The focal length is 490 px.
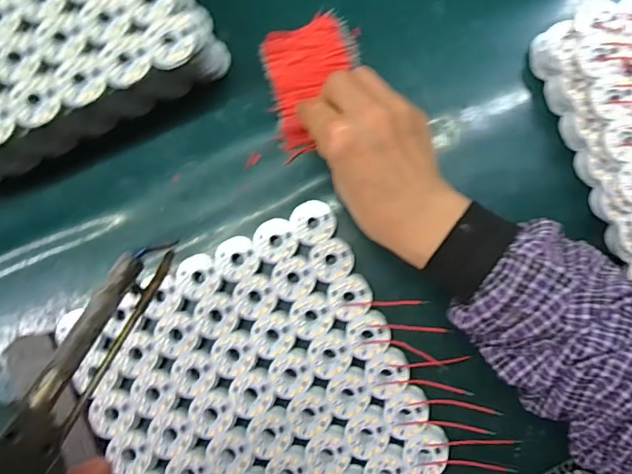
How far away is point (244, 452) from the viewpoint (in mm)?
350

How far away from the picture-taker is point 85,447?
34.3 centimetres

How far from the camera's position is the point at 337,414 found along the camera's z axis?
0.35 m

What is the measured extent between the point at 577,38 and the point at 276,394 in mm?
333

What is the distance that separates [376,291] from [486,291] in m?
0.10

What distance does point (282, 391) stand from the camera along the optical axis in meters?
0.35

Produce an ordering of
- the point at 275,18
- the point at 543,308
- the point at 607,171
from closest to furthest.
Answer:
the point at 543,308 < the point at 607,171 < the point at 275,18

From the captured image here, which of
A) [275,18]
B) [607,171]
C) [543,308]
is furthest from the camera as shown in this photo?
[275,18]

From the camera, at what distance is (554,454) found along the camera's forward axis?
0.33 m

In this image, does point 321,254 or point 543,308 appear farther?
point 321,254

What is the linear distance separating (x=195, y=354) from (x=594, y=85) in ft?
1.11

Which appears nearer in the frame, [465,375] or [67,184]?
[465,375]

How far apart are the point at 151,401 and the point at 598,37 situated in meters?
0.40

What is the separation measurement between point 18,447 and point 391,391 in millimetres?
220

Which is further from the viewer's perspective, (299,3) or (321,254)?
(299,3)

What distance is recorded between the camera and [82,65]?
0.34m

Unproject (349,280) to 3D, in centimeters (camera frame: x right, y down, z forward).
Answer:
(2.5, 3.2, 36.1)

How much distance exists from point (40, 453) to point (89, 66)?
232 millimetres

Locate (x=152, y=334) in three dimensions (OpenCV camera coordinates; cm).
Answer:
(-11.4, 7.0, 36.6)

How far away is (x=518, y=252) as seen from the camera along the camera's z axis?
0.28 meters

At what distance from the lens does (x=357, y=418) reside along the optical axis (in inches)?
13.62

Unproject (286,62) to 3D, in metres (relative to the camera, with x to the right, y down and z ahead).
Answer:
(-0.020, -0.130, 0.375)

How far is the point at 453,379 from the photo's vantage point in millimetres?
352
